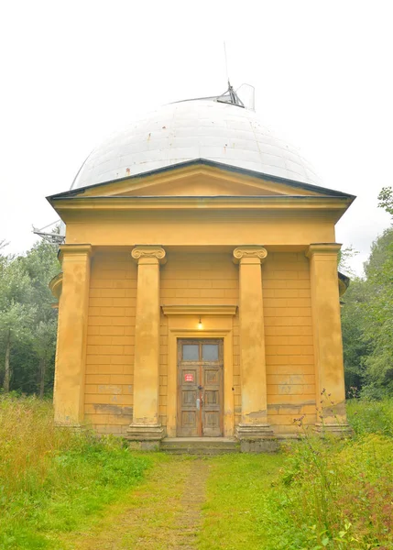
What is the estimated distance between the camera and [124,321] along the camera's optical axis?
41.1 ft

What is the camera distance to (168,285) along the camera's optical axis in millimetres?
12766

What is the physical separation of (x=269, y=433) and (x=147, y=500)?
482 centimetres

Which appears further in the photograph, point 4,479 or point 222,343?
point 222,343

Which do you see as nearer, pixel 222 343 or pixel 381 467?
pixel 381 467

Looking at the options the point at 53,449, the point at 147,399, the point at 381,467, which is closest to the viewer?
the point at 381,467

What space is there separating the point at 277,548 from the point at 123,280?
358 inches

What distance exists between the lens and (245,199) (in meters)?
12.1

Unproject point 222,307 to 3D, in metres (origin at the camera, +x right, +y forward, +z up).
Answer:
(0.70, 12.53, -0.89)

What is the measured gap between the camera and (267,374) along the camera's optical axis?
474 inches

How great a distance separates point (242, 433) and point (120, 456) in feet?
10.1

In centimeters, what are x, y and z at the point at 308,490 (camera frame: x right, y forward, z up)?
(134, 548, -258)

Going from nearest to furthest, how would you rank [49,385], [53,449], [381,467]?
1. [381,467]
2. [53,449]
3. [49,385]

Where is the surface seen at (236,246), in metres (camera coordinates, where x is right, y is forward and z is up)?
(1.08, 12.30, 0.78)

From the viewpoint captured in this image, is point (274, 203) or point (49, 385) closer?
point (274, 203)

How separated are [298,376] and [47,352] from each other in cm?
2148

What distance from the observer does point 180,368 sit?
1248 cm

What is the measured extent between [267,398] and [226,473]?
3.38 m

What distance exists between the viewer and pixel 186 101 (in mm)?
19203

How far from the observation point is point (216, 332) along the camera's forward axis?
12.6m

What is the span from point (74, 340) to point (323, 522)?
851 centimetres

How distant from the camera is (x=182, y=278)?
42.0 ft

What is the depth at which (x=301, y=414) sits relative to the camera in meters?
11.8
